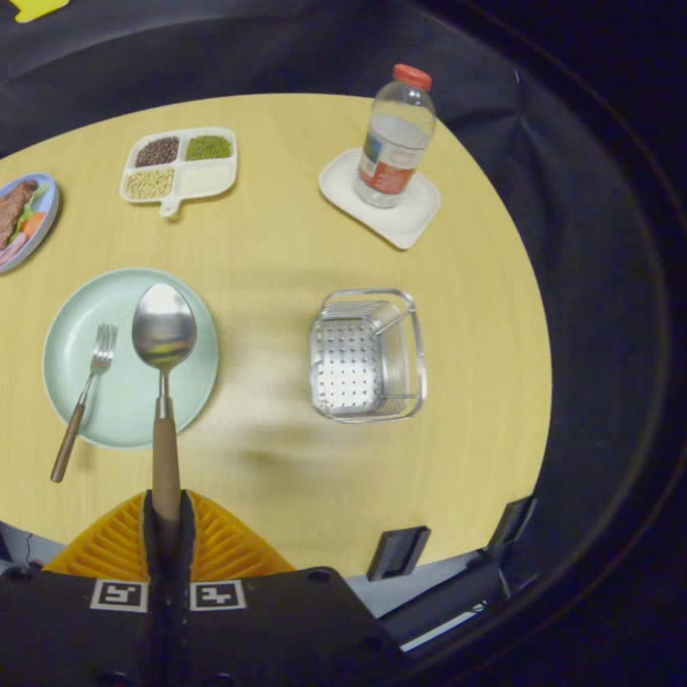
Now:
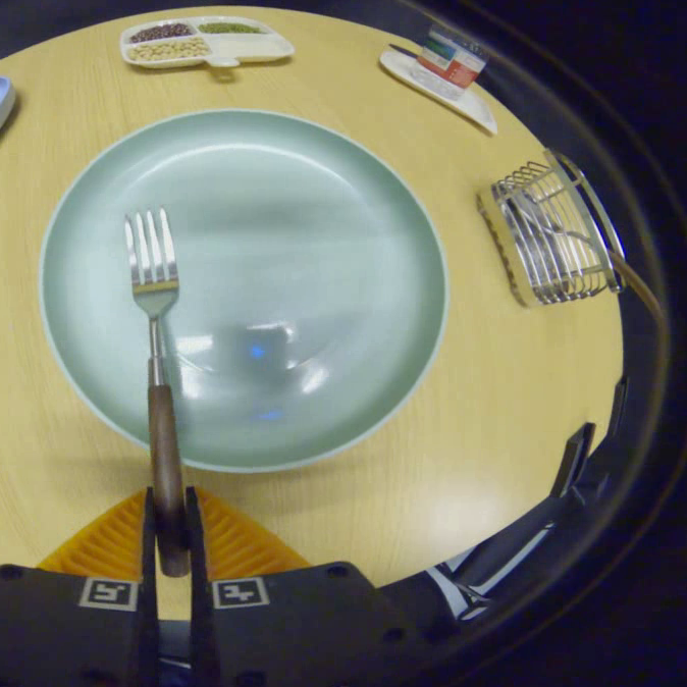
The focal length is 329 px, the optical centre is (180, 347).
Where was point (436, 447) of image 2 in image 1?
[207, 472]
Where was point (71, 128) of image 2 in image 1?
[83, 248]
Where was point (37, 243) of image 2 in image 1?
[53, 319]
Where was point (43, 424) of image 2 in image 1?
[34, 404]
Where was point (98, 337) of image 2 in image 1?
[63, 372]
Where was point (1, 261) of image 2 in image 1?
[36, 323]
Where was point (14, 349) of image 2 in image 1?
[32, 367]
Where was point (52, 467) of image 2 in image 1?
[32, 424]
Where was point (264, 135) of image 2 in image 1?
[159, 281]
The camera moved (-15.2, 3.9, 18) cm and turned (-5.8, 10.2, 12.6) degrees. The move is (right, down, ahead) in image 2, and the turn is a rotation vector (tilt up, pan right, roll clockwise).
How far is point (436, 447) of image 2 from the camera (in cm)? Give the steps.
Same point in image 1: (207, 472)
Lens distortion: too large to triangulate
Estimated depth: about 13.9 cm
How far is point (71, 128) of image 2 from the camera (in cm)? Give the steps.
Same point in image 1: (83, 248)
Lens distortion: too large to triangulate
Estimated depth: about 18.6 cm
